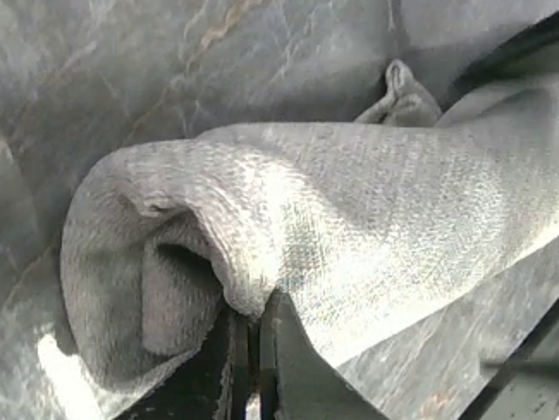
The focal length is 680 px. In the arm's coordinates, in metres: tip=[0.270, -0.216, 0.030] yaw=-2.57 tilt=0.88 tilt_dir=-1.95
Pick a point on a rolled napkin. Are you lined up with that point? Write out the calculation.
Rolled napkin: pixel (393, 224)
Going straight down, the gripper lands at: (185, 273)
Gap right in the picture ≈ 0.037 m
Gap up in the picture ≈ 0.012 m
Picture right, in the arm's axes = (cos(yaw), sin(yaw)) = (cos(-2.57), sin(-2.57)) = (-0.841, -0.541)
Picture up, in the arm's axes = (-sin(yaw), cos(yaw)) = (0.541, -0.841)
Move = gap right * picture right + gap up * picture up = 0.037 * (-0.841, -0.541) + 0.012 * (0.541, -0.841) = (-0.025, -0.030) m
Target = tip + move = (0.270, -0.216) + (-0.025, -0.030) = (0.245, -0.246) m
Distance to move = sqrt((-0.025)^2 + (-0.030)^2) = 0.039 m
Lined up (within 0.02 m)? 0.039 >= 0.02, so no
